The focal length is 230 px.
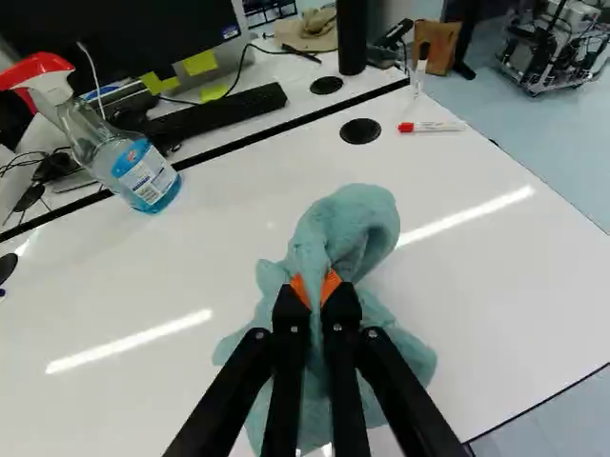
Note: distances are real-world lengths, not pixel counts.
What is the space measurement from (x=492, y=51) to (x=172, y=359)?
3042 mm

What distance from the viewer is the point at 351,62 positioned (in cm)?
59.7

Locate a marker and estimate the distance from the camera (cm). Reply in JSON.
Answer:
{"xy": [435, 128], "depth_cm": 45.8}

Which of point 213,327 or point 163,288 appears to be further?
point 163,288

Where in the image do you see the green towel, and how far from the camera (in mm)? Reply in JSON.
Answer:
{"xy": [355, 220], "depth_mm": 185}

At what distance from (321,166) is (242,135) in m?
0.237

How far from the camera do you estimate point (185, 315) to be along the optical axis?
1.102ft

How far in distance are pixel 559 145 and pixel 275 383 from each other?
2.056 metres

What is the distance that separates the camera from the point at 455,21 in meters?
1.574

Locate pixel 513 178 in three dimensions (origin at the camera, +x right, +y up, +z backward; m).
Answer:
(0.332, 0.098, -0.373)

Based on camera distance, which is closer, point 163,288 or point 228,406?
point 228,406

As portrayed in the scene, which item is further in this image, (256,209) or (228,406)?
(256,209)

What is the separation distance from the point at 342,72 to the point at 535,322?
2.267 feet

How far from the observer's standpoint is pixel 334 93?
58.8 cm

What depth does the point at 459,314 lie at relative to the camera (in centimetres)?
28.0

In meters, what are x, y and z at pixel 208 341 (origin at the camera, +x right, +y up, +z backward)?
(-0.145, -0.143, -0.311)

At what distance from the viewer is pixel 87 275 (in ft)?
1.316

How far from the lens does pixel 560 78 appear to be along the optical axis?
5.053ft

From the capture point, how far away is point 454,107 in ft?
5.446
